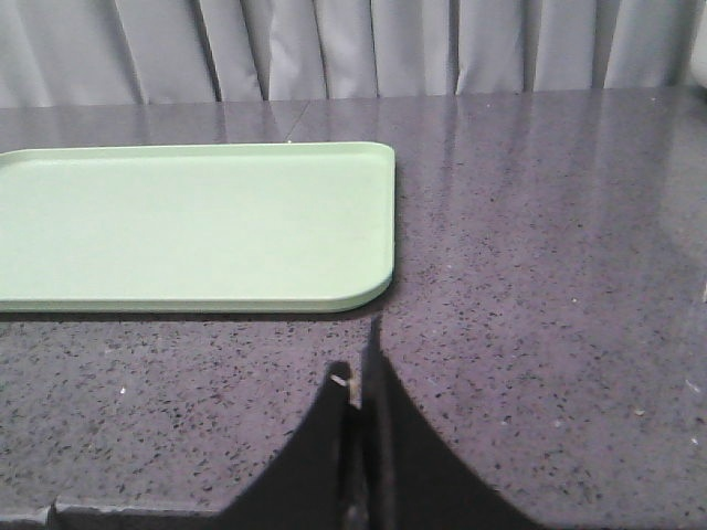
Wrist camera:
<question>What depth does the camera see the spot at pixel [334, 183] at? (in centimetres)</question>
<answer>44.4</answer>
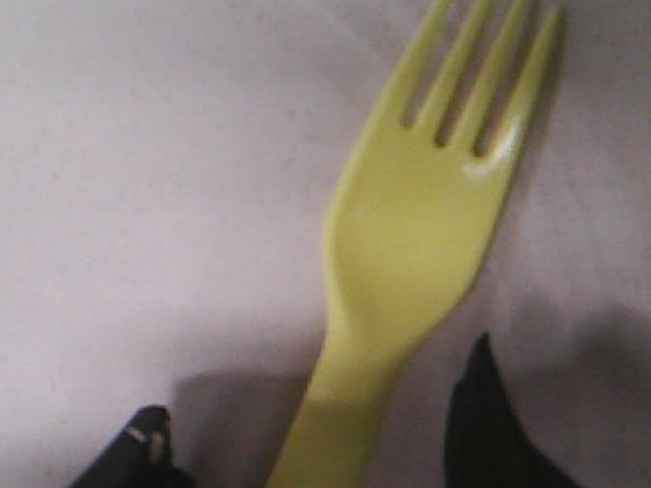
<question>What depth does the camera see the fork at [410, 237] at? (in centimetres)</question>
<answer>12.6</answer>
